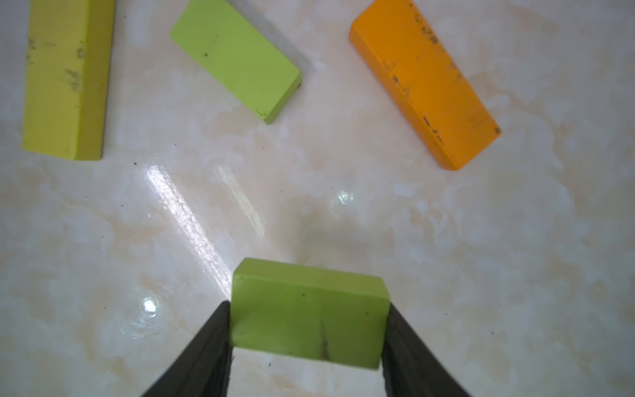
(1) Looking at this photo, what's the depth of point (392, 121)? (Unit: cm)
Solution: 12.5 cm
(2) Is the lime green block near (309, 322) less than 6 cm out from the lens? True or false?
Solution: false
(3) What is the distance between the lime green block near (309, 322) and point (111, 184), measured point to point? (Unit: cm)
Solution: 13.3 cm
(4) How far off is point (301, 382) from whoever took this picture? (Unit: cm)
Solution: 13.9 cm
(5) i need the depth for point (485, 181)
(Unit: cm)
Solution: 12.8 cm
